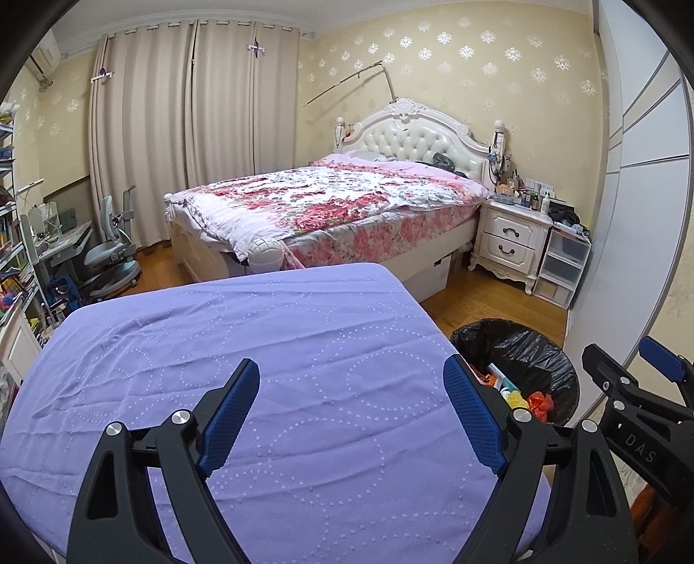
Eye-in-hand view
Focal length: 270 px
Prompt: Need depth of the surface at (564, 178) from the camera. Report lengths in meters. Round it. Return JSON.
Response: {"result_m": 1.41}

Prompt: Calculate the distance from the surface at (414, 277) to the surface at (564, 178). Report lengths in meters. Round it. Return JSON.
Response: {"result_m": 1.53}

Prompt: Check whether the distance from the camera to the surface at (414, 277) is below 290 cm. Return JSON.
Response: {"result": true}

